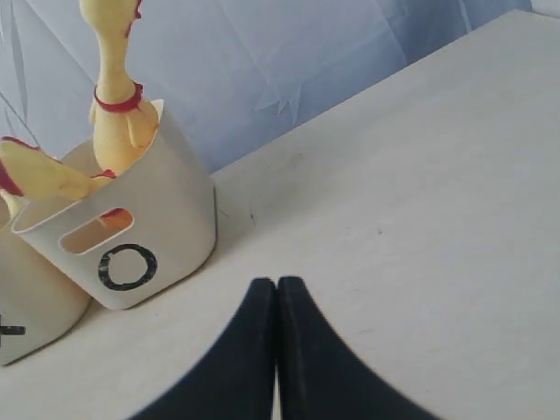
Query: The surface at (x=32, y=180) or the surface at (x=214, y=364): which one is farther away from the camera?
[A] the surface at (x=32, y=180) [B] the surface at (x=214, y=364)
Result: A
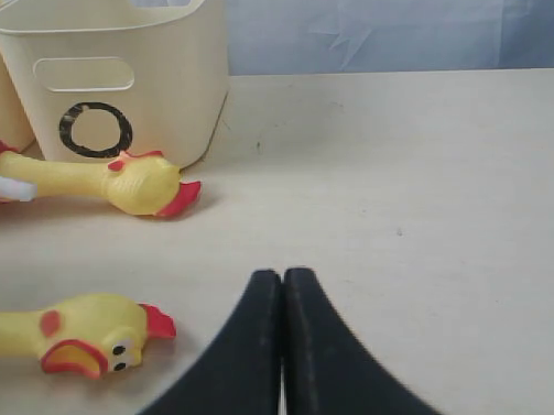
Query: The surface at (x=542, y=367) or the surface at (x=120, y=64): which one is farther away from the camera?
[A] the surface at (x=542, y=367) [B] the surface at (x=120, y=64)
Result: B
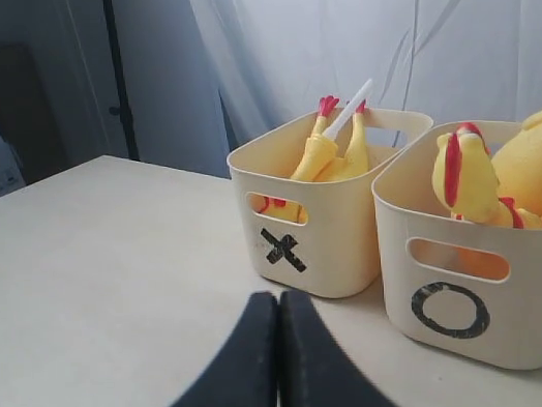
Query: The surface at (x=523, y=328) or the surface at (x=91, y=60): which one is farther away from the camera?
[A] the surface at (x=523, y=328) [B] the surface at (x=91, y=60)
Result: B
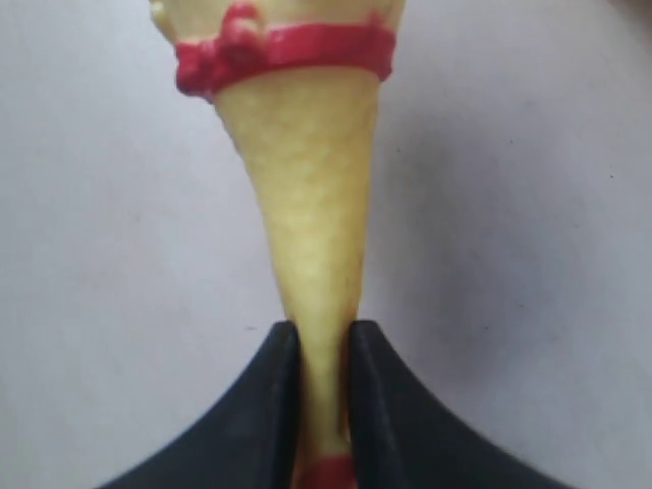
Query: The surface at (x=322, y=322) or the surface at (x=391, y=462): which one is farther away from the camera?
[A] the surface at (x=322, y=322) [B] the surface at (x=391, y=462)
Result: A
